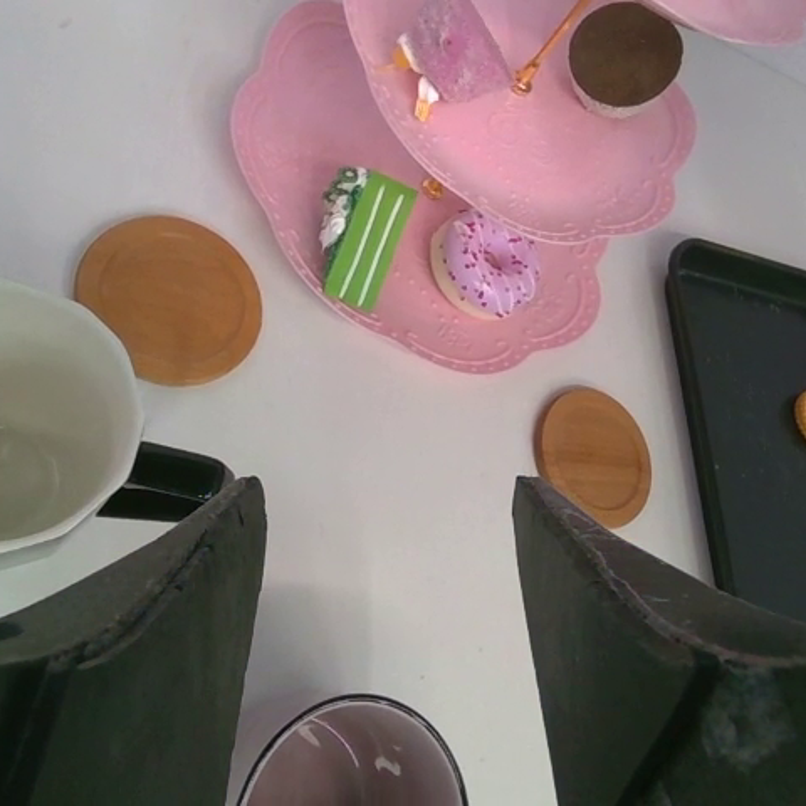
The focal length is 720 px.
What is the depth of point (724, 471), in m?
0.507
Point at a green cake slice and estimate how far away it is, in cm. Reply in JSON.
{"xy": [365, 247], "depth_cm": 38.0}
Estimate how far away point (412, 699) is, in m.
0.354
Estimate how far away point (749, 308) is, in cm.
58.2
